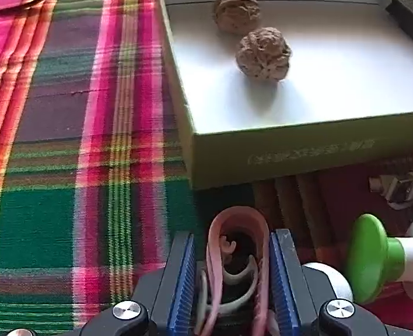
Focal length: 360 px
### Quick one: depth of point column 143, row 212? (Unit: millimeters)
about 144 mm

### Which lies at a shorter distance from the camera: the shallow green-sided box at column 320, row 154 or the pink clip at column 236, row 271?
the pink clip

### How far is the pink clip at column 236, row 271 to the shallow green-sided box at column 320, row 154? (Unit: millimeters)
about 59 mm

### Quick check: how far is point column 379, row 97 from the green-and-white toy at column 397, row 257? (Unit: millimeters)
about 111 mm

